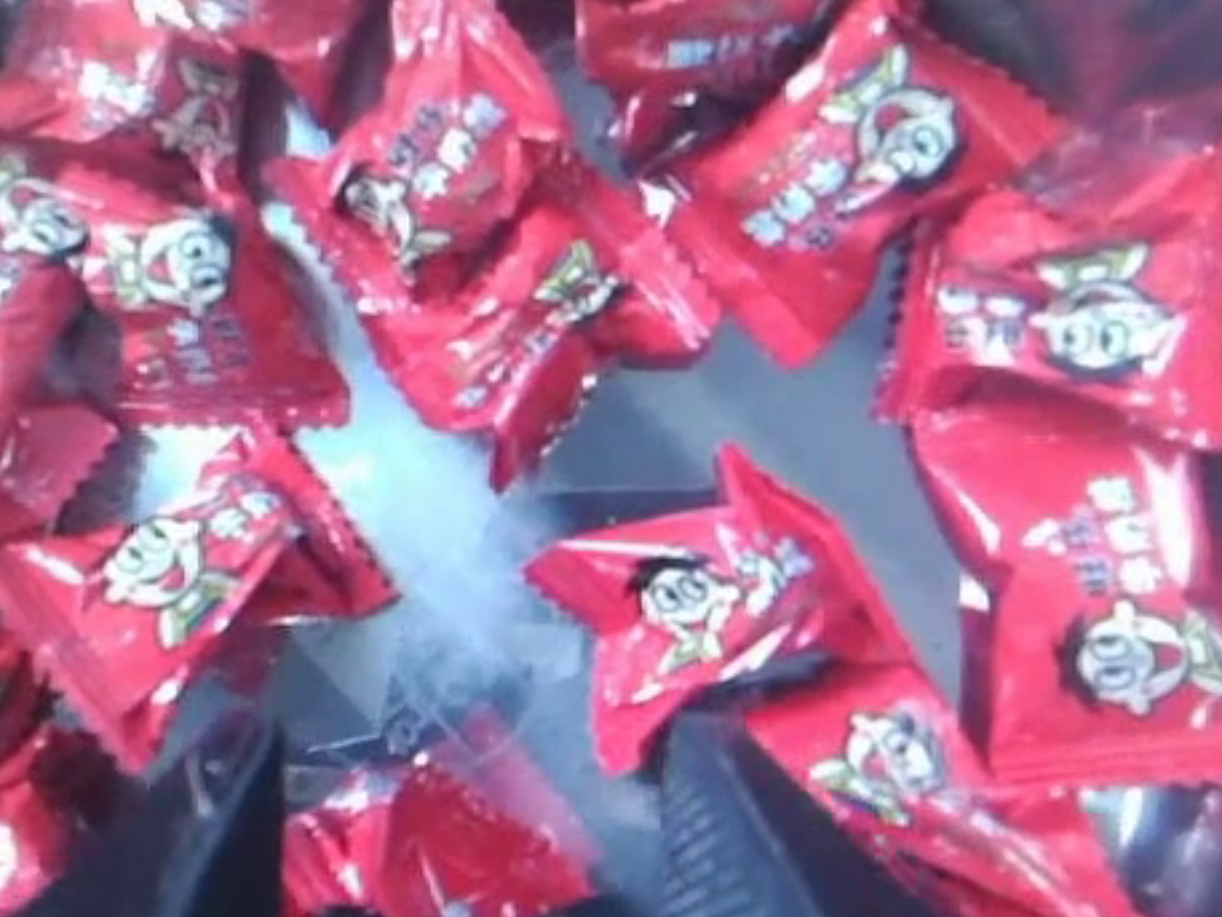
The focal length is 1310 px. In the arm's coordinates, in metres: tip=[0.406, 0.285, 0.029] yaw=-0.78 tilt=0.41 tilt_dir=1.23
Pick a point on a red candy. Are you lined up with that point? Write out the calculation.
Red candy: at (693, 600)
Going straight down, the gripper lands at: (534, 725)
Offset right in the picture: about 0.020 m
Offset up in the picture: about 0.017 m
Picture right, in the arm's axes = (cos(yaw), sin(yaw)) = (cos(-0.78), sin(-0.78)) = (0.711, -0.703)
Picture up, in the arm's axes = (-sin(yaw), cos(yaw)) = (0.703, 0.711)
Move = offset right * picture right + offset up * picture up = 0.020 * (0.711, -0.703) + 0.017 * (0.703, 0.711) = (0.026, -0.002) m
New position = tip + move = (0.406, 0.285) + (0.026, -0.002) = (0.432, 0.283) m
Length of the move = sqrt(0.026^2 + (-0.002)^2) = 0.026 m
Lined up (within 0.02 m)? 0.026 >= 0.02, so no
